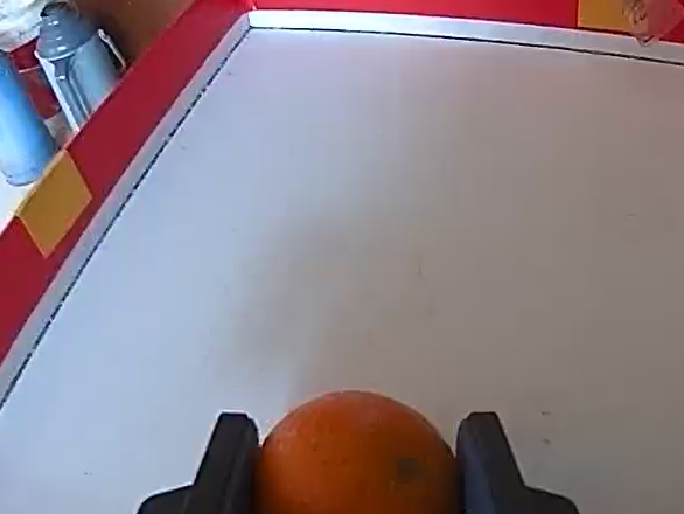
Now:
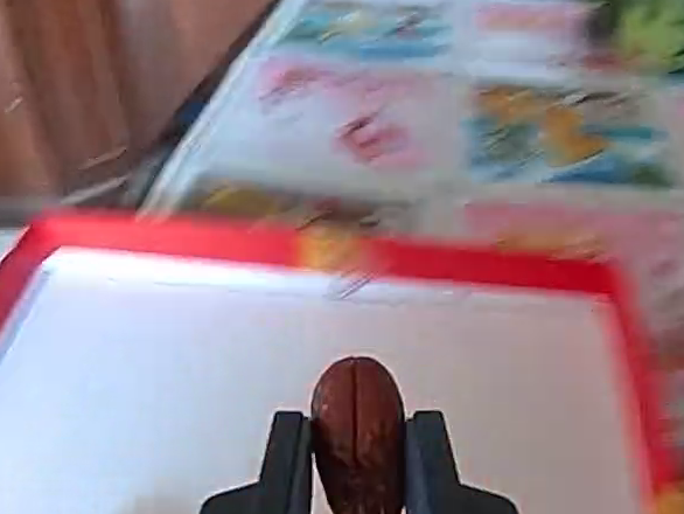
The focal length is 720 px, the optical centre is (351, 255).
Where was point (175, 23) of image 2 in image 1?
out of view
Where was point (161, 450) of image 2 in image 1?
[410, 218]
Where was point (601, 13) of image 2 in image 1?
out of view
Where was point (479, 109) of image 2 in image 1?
out of view
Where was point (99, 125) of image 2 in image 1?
out of view
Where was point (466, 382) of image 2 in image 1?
out of view
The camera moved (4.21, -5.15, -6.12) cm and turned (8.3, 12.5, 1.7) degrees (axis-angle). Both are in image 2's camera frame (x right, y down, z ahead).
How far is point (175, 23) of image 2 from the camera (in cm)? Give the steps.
Match in image 1: out of view, so can't triangulate
Depth ≈ 142.0 cm
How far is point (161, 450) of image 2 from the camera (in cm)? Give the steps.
Match in image 1: (410, 218)
Lens distortion: too large to triangulate
Depth ≈ 24.0 cm
